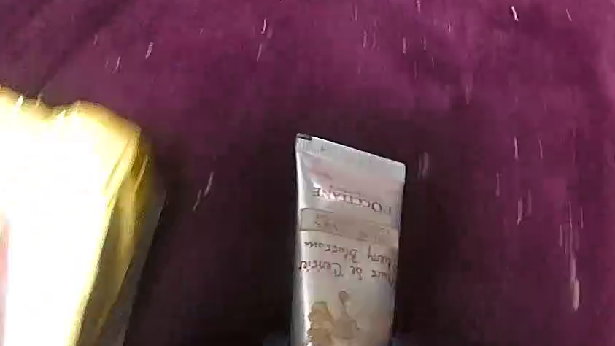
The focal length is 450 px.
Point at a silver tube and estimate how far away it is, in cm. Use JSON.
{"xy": [346, 190], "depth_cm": 12.4}
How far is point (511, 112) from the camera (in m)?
0.155
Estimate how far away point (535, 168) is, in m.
0.148
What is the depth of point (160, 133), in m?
0.140
